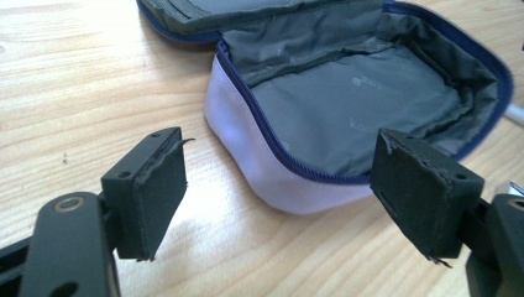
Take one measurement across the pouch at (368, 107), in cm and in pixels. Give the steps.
Actual size: about 20.4 cm
Edges: (205, 107), (506, 107)
Apparent size = 506 - 205 = 301 px
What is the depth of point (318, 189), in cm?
12.1
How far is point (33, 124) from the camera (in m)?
0.14
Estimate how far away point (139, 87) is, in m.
0.17
